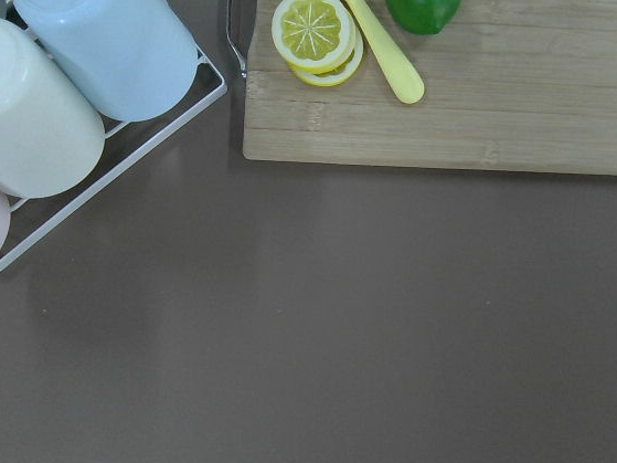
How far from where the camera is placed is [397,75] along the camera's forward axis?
380 millimetres

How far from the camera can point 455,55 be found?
15.35 inches

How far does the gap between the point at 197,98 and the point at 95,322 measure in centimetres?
18.6

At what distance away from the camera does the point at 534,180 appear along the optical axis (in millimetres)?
397

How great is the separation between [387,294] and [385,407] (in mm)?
84

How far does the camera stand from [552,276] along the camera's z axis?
390mm

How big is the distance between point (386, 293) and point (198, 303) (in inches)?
5.65

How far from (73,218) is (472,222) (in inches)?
12.08

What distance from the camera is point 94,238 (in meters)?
0.396

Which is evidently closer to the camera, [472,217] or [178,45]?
[178,45]

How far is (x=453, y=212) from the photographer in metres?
0.395

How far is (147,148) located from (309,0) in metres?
0.163

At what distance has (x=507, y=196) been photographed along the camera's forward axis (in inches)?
15.58

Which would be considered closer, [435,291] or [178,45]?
[178,45]

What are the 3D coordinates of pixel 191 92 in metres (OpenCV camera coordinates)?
(-0.090, -0.107, 0.400)

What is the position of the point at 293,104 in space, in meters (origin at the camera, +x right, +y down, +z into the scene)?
(-0.011, -0.095, 0.387)

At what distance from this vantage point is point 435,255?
15.43 inches

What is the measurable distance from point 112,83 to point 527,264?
314 mm

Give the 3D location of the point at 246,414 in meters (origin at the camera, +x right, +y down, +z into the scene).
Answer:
(-0.046, 0.137, 0.383)

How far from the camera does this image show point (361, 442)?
380mm
